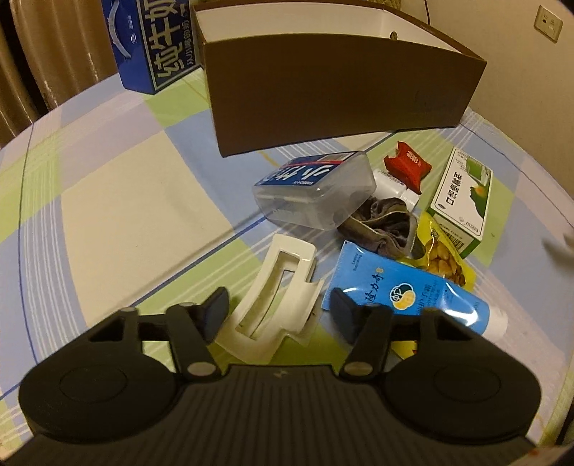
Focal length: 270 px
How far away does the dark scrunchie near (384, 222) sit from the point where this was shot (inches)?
6.7 inches
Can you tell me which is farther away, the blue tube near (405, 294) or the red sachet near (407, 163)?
the red sachet
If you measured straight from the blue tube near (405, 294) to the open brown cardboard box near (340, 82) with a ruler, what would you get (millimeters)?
188 millimeters
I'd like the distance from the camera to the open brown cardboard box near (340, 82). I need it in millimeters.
216 millimeters
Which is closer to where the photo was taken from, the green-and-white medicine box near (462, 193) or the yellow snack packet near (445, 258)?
the yellow snack packet
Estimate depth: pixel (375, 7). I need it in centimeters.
34.1 centimeters
